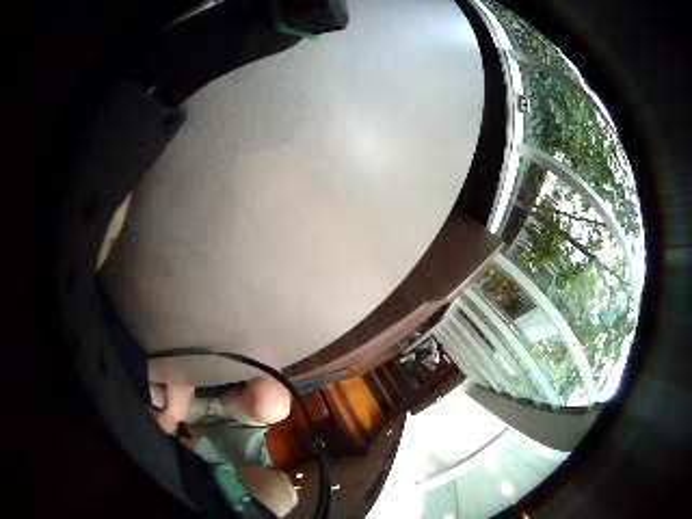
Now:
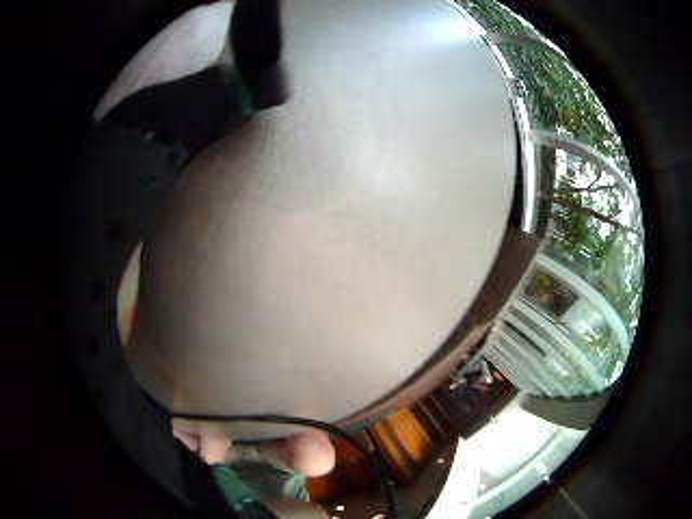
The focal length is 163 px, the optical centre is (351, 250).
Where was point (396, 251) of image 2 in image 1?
[346, 211]
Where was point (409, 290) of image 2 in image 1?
[355, 243]
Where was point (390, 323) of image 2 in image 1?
[339, 267]
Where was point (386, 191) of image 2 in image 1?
[343, 168]
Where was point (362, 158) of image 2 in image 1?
[330, 145]
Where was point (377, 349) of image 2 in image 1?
[328, 289]
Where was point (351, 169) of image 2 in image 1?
[321, 151]
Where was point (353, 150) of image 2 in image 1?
[325, 139]
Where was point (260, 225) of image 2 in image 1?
[259, 179]
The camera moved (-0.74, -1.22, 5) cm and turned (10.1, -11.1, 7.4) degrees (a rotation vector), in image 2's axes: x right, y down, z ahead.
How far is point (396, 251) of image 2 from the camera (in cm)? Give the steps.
In image 1: (346, 211)
Lens distortion: small
With the camera's turn undone = (346, 211) rotated by (-10.1, 11.1, -7.4) degrees = (374, 239)
Shift in x = 374 - 396 = -22 px
Pixels from centre = 374 - 351 = 23 px
Depth = (focal length * move right - pixels from centre * move ahead) / shift = (163 * (-0.74) - 23 * 5) / (-22) = (-120.62 - 115) / (-22) = -235.62 / (-22) = 10.7 cm
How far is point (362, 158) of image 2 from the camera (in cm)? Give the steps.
In image 1: (330, 145)
Lens distortion: too large to triangulate
Depth ≈ 7.4 cm
